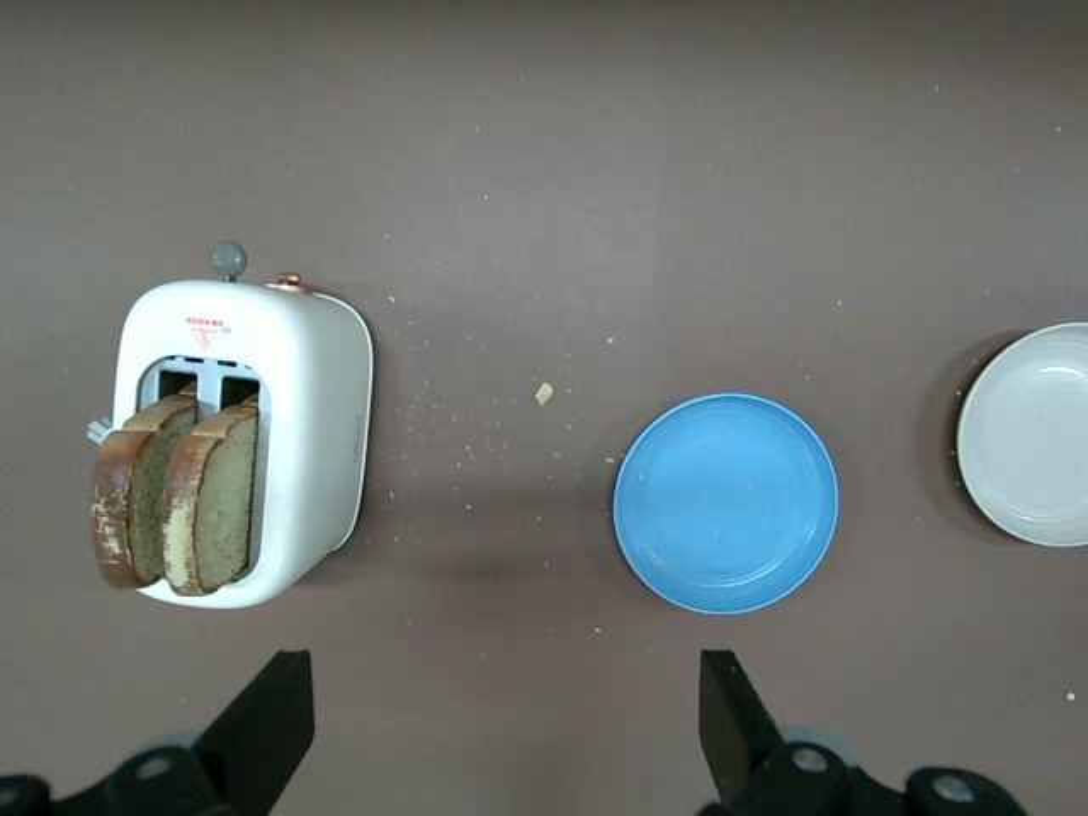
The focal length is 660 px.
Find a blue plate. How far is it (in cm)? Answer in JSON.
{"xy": [726, 488], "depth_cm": 59.5}
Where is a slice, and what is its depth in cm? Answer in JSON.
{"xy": [133, 454], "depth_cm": 36.6}
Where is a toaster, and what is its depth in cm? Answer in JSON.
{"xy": [284, 344], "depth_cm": 42.9}
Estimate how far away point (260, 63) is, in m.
0.562
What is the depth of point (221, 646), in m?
0.618
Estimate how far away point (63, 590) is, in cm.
61.2
